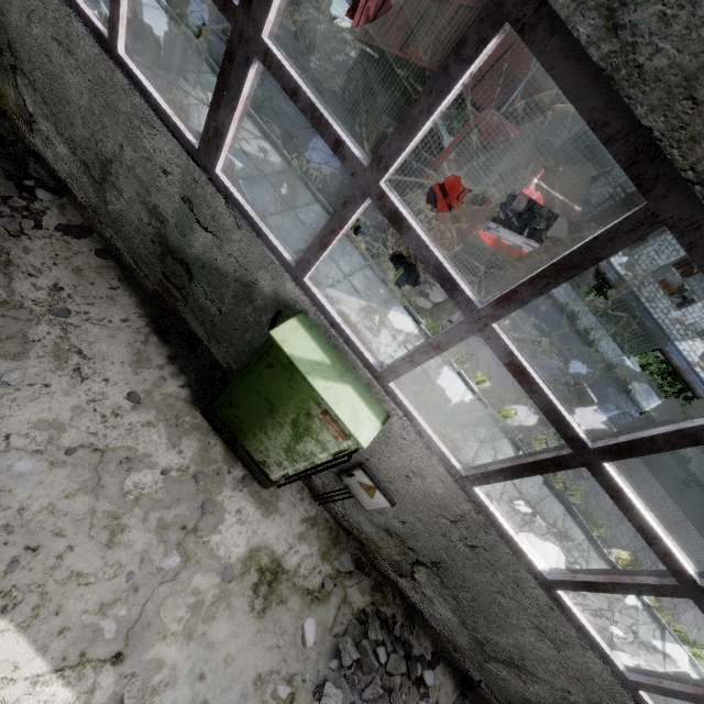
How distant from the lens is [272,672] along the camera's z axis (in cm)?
414

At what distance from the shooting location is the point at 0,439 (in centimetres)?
371

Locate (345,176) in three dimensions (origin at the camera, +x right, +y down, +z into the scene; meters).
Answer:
(-0.17, -4.95, 9.94)

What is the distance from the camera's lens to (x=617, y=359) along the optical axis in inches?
648

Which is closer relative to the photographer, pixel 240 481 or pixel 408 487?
pixel 408 487

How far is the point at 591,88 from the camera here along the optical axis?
1694 mm

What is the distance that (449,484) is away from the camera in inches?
139

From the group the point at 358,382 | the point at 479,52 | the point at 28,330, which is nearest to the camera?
the point at 479,52

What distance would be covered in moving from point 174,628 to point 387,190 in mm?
4882

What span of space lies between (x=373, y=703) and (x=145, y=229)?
6.69 m

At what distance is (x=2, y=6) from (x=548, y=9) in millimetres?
5664

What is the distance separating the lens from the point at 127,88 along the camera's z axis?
11.1 feet

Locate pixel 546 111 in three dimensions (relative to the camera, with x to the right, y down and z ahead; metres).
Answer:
(12.24, -15.15, 22.19)

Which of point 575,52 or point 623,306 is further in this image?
point 623,306

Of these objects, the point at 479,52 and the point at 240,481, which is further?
the point at 240,481

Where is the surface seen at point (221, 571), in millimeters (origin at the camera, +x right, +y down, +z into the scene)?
(-1587, 2672, 4285)

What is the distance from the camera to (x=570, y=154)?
73.3 feet

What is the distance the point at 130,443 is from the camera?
432 cm

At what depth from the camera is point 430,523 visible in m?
4.01

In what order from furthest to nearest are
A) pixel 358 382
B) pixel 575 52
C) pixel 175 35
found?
pixel 175 35 → pixel 358 382 → pixel 575 52

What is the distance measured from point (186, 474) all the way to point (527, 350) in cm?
1080

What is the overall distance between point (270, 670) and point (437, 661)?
2669 millimetres

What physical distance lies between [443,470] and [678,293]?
39324 millimetres
